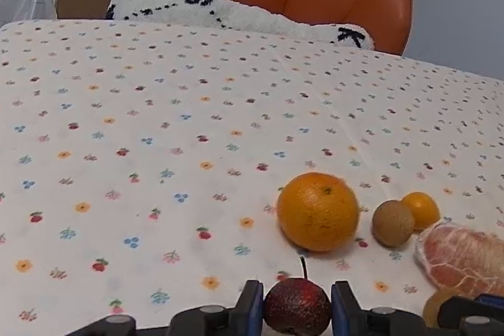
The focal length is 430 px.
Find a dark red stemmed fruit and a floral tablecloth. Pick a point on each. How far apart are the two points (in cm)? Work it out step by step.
Dark red stemmed fruit: at (297, 308), depth ≈ 15.2 cm
Floral tablecloth: at (72, 162), depth ≈ 22.8 cm
Difference across the image ≈ 14.5 cm
Depth difference = 22.8 − 15.2 = 7.6 cm
Distance = √(difference across the image² + depth difference²) = √(14.5² + 7.6²) = 16.4 cm
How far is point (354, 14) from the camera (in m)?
0.744
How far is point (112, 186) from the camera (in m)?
0.224
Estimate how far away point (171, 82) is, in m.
0.332
